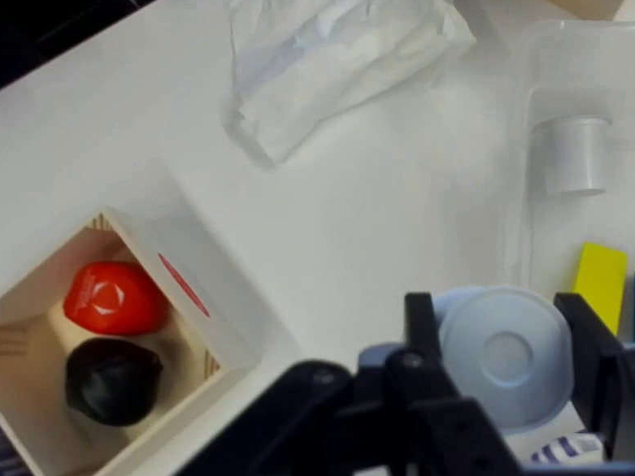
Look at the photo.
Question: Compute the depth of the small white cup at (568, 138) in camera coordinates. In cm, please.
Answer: Approximately 37.9 cm.

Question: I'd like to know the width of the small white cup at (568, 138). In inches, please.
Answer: Approximately 2.2 in.

